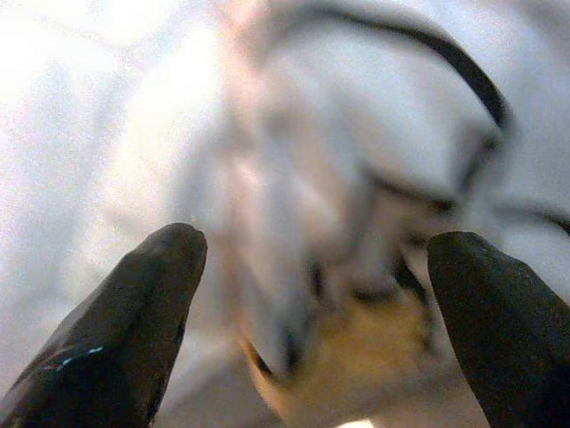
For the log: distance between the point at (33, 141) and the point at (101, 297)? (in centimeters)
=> The distance from the point at (33, 141) to the point at (101, 297) is 6.8 centimetres.
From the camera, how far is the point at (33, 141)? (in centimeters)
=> The camera's distance to the point at (33, 141) comes out to 10.5 centimetres.
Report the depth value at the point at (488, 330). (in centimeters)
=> From where the picture was taken, the point at (488, 330) is about 7.2 centimetres away.
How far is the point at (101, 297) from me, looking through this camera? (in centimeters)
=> In camera coordinates, the point at (101, 297) has a depth of 6.5 centimetres.
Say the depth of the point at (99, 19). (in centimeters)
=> The image puts the point at (99, 19) at a depth of 10.4 centimetres.
